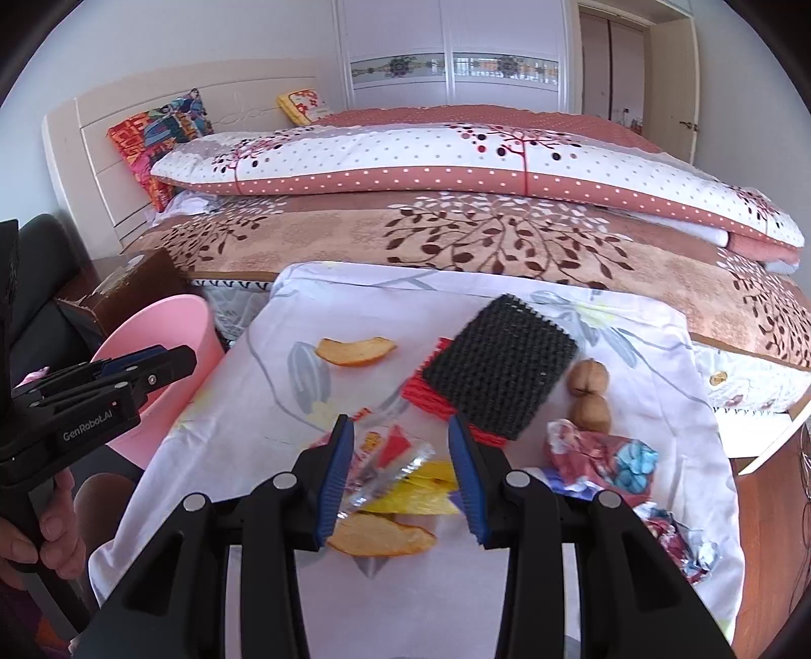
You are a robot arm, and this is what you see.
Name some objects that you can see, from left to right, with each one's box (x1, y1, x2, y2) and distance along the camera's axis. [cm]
pink plastic bin: [92, 295, 224, 469], 34.3 cm
polka dot quilt: [152, 123, 804, 249], 45.4 cm
colorful pillow: [277, 89, 333, 126], 122.2 cm
red mesh cloth: [314, 105, 662, 153], 93.5 cm
dried orange peel: [316, 337, 396, 367], 26.6 cm
dried orange peel: [327, 512, 437, 558], 15.9 cm
crumpled plastic wrapper: [339, 424, 435, 518], 14.8 cm
yellow wrapper: [362, 461, 460, 515], 16.8 cm
red mesh cloth: [401, 338, 507, 448], 22.3 cm
black mesh cloth: [423, 295, 578, 441], 20.4 cm
crumpled plastic wrapper: [524, 467, 604, 501], 14.1 cm
crumpled plastic wrapper: [544, 419, 658, 507], 13.9 cm

